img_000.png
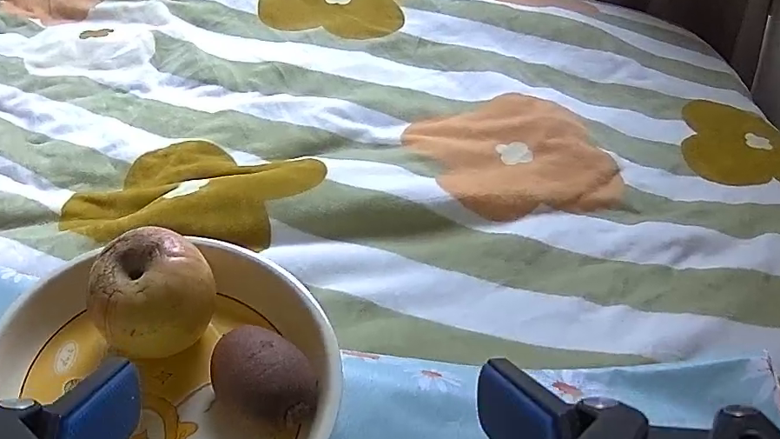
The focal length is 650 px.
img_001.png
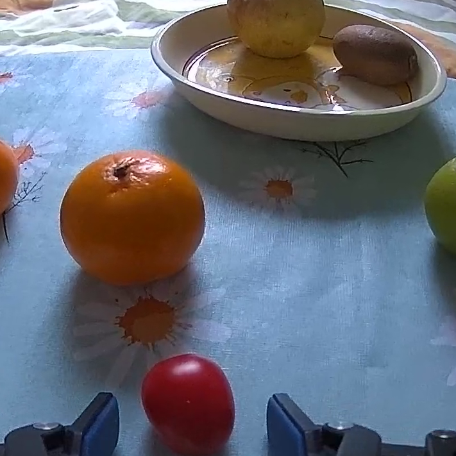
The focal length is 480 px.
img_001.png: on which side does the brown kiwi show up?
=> Right
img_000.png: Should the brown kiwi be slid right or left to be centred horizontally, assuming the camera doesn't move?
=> Right
